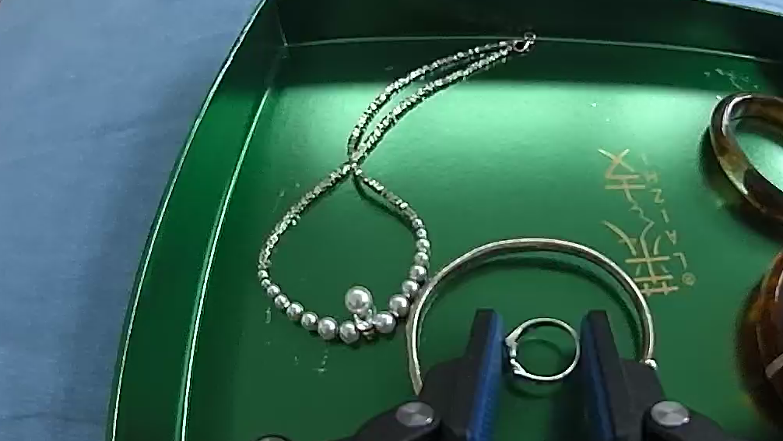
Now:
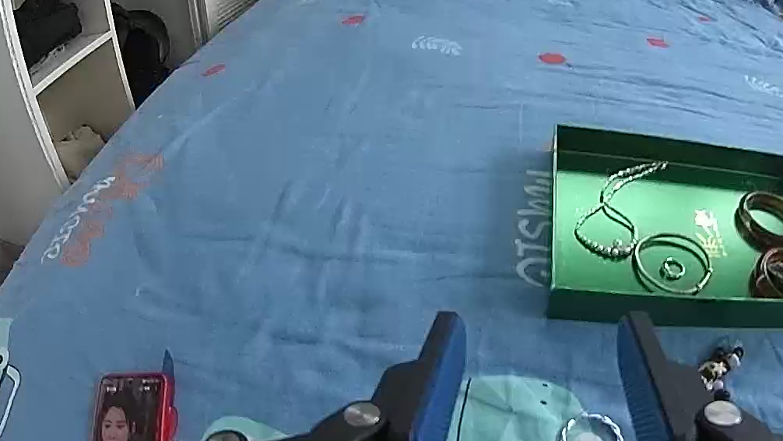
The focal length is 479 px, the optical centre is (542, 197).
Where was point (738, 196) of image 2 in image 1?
[705, 104]
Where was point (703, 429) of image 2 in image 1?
on the gripper
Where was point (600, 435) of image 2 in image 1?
out of view
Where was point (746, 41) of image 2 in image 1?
out of view
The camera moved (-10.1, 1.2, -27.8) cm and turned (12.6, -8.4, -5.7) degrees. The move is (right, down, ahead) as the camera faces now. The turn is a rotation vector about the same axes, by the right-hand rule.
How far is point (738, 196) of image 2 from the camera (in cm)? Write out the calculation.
Match in image 1: (705, 104)
Lens distortion: too large to triangulate
Depth by eye ≈ 48.5 cm
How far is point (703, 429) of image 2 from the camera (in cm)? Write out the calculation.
Match in image 1: it moves with the camera, so can't triangulate
Depth by eye ≈ 7.4 cm
